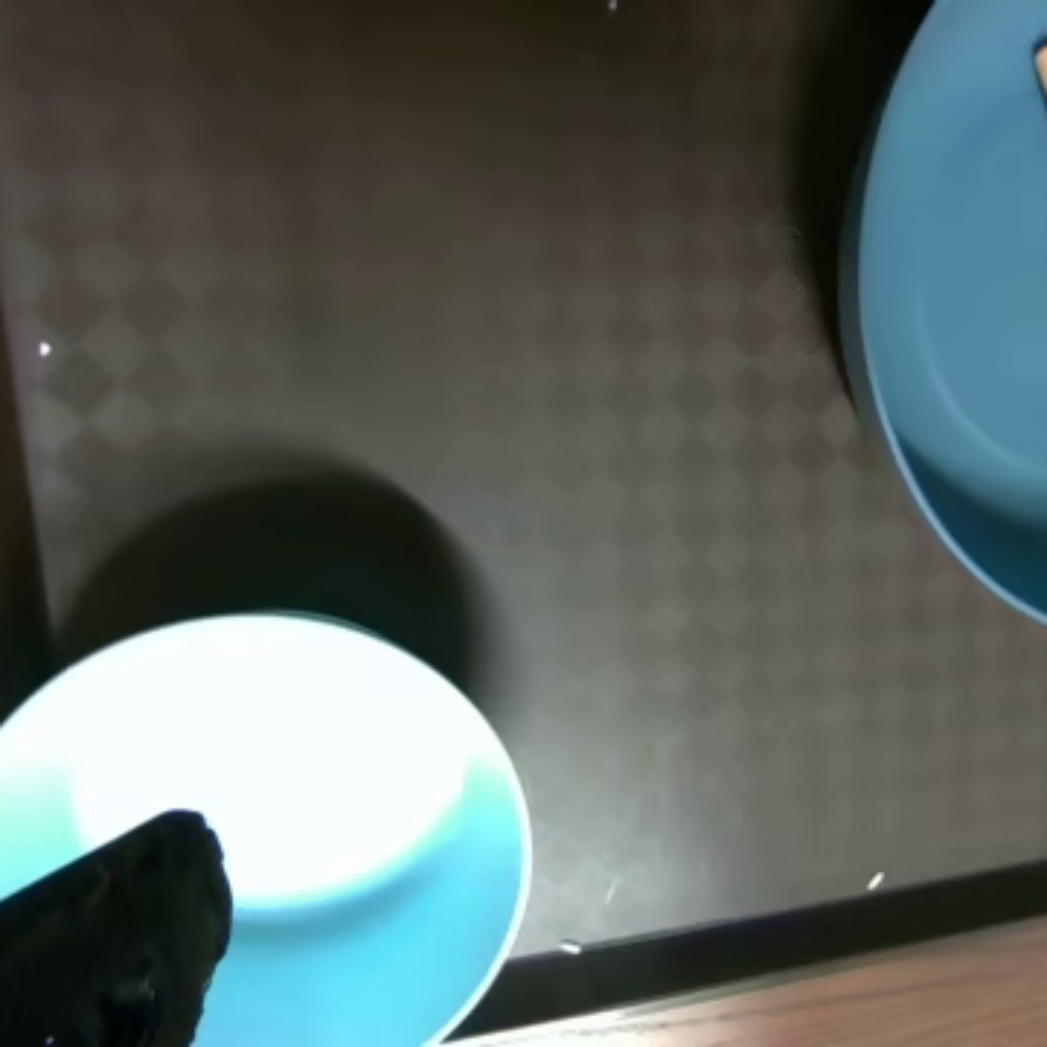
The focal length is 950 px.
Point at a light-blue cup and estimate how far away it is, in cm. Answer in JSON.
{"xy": [263, 722], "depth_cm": 24.0}
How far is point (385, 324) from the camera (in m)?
0.235
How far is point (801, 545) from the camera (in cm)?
27.5
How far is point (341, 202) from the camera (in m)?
0.228
